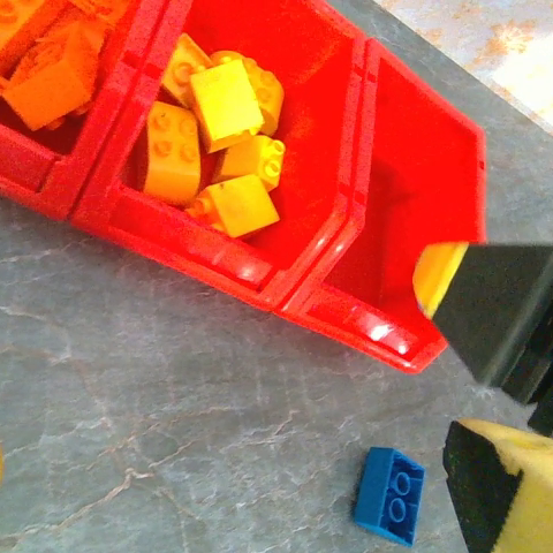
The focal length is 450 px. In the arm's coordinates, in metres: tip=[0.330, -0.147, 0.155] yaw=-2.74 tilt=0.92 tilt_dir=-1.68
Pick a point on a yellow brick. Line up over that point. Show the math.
Yellow brick: at (227, 110)
Going straight down, the gripper lands at: (56, 434)
Gap right in the picture ≈ 0.065 m
Gap up in the picture ≈ 0.171 m
Picture right, in the arm's axes = (cos(yaw), sin(yaw)) = (cos(-2.74), sin(-2.74)) = (-0.920, -0.391)
Picture up, in the arm's axes = (-sin(yaw), cos(yaw)) = (0.391, -0.920)
Move = gap right · picture right + gap up · picture up = 0.065 · (-0.920, -0.391) + 0.171 · (0.391, -0.920) = (0.007, -0.183) m
Goal = tip + move = (0.330, -0.147) + (0.007, -0.183) = (0.337, -0.330) m
Length of the move = √(0.007² + (-0.183)²) = 0.183 m
Lined up before moving (within 0.02 m)? 0.183 ≥ 0.02, so no
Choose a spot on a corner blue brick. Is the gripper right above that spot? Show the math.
Corner blue brick: at (388, 500)
Going straight down, the gripper lands at: (56, 434)
Gap right in the picture ≈ 0.197 m
Gap up in the picture ≈ -0.042 m
Picture right, in the arm's axes = (cos(yaw), sin(yaw)) = (cos(-2.74), sin(-2.74)) = (-0.920, -0.391)
Picture up, in the arm's axes = (-sin(yaw), cos(yaw)) = (0.391, -0.920)
Move = gap right · picture right + gap up · picture up = 0.197 · (-0.920, -0.391) + (-0.042) · (0.391, -0.920) = (-0.198, -0.038) m
Goal = tip + move = (0.330, -0.147) + (-0.198, -0.038) = (0.132, -0.185) m
Length of the move = √((-0.198)² + (-0.038)²) = 0.202 m
Lined up (within 0.02 m)? 0.202 ≥ 0.02, so no
